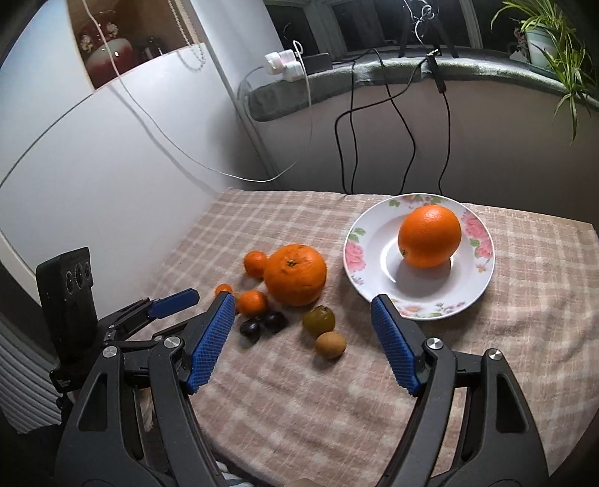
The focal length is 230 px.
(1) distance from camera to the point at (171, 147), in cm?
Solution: 42.0 cm
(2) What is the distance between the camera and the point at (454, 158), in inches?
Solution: 14.2 in
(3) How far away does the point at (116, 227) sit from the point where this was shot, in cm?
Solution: 34.9 cm
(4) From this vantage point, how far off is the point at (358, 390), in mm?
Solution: 174 mm
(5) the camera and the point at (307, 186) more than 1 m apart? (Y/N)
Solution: N
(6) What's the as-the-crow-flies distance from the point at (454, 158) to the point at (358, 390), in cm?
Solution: 42.8 cm
